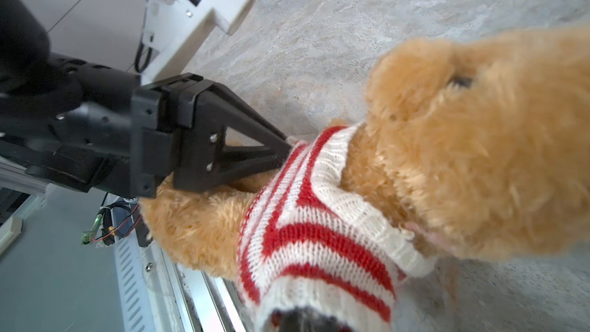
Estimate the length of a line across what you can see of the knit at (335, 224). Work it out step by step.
Real size ≈ 8.0 cm
Edges: (335, 319), (337, 127)
Size in pixels = √((337 - 335)² + (319 - 127)²) = 192 px
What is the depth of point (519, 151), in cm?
7.7
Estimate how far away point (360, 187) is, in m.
0.102
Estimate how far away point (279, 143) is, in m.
0.169
